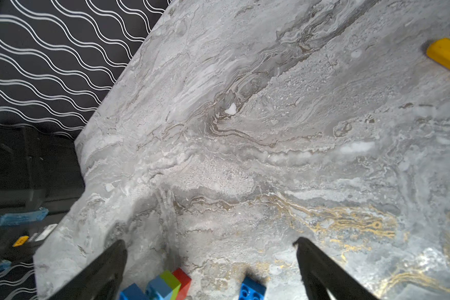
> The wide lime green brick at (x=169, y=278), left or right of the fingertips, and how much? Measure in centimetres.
left: 7.2 centimetres
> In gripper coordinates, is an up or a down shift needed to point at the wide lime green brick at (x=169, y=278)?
down
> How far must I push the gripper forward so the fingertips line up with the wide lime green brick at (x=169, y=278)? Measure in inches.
3.8 inches
